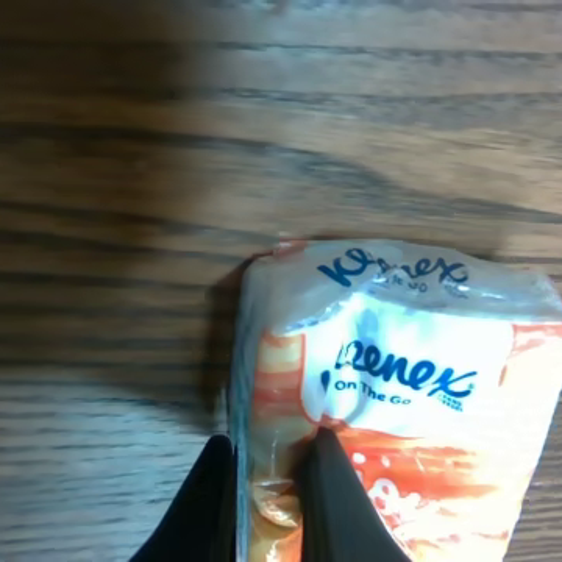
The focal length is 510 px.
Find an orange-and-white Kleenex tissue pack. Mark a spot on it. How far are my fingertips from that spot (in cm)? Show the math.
Where the fingertips would meet: pixel (250, 461), depth ≈ 9.5 cm
Orange-and-white Kleenex tissue pack: pixel (408, 341), depth ≈ 8.0 cm
Ahead = object depth − fingertip depth = 8.0 − 9.5 = -1.5 cm
Right of the fingertips ≈ 2.5 cm
Down from the fingertips ≈ -2.4 cm
Distance = √(ahead² + right² + down²) = √((-1.5)² + 2.5² + (-2.4)²) = 3.8 cm
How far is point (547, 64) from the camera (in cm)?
8.6
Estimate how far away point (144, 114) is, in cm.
7.6
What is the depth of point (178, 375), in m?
0.096
